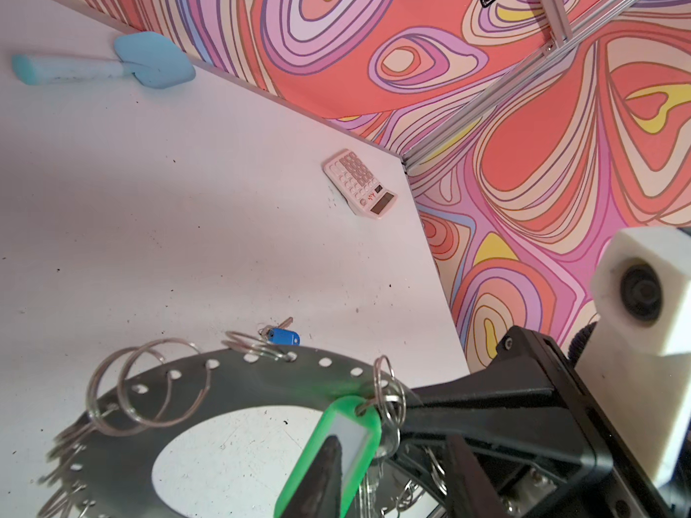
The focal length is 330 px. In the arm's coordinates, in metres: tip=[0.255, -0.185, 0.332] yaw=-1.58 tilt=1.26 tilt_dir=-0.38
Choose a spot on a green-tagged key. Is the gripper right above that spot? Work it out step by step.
Green-tagged key: at (356, 428)
Going straight down, the gripper lands at: (92, 504)
Error right in the image ≈ 0.005 m
Error up in the image ≈ 0.011 m
Image right, in the arm's axes = (cos(yaw), sin(yaw)) = (cos(-1.58), sin(-1.58)) = (-0.009, -1.000)
Image up, in the arm's axes = (-sin(yaw), cos(yaw)) = (1.000, -0.009)
Move = error right · image right + error up · image up = 0.005 · (-0.009, -1.000) + 0.011 · (1.000, -0.009) = (0.011, -0.005) m
Target = tip + move = (0.255, -0.185) + (0.011, -0.005) = (0.266, -0.190) m
Length of the move = √(0.011² + (-0.005)²) = 0.012 m
Lined up (within 0.02 m)? 0.012 < 0.02, so yes
